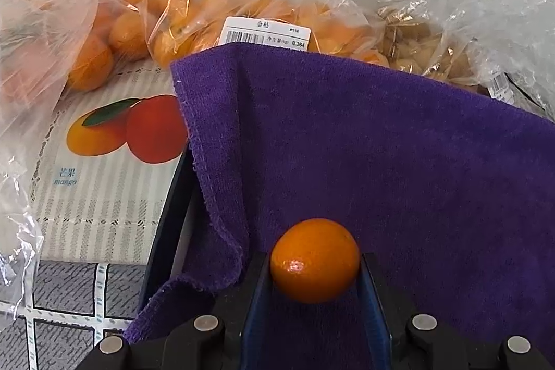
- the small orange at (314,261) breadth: 31 mm
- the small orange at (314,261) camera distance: 103 mm
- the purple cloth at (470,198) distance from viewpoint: 177 mm
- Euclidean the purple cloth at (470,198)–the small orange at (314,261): 121 mm
